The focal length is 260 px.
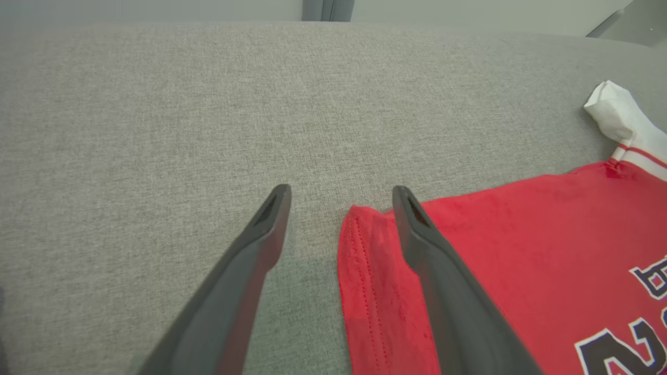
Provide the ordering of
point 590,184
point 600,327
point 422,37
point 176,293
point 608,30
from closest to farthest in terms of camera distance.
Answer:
point 176,293
point 600,327
point 590,184
point 422,37
point 608,30

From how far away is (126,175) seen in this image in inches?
5.60

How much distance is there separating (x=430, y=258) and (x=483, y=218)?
0.391 feet

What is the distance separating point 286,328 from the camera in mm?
128

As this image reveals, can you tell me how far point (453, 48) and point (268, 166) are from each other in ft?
0.739

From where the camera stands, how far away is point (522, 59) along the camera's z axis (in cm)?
27.0

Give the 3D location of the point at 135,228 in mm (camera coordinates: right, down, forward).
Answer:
(-105, 26, 132)

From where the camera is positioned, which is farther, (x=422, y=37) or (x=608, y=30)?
(x=608, y=30)

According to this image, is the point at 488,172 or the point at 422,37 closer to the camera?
the point at 488,172

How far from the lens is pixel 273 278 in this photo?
135 millimetres

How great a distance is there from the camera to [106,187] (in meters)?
0.138

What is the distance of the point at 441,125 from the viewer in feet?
0.654

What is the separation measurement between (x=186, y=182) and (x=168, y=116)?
4.9 centimetres

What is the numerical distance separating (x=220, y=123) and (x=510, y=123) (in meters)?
0.232

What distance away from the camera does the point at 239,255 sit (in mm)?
74

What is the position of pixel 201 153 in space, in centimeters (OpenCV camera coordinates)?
(-8.0, -1.6, 15.5)

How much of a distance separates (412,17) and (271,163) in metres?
0.617

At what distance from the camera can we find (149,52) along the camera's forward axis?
0.607 feet

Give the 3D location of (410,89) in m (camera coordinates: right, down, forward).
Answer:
(0.064, -0.075, 0.211)

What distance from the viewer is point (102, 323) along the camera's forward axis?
114 mm

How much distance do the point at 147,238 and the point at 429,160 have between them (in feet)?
0.593

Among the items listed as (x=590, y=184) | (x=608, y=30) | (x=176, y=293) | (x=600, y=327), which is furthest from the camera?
(x=608, y=30)
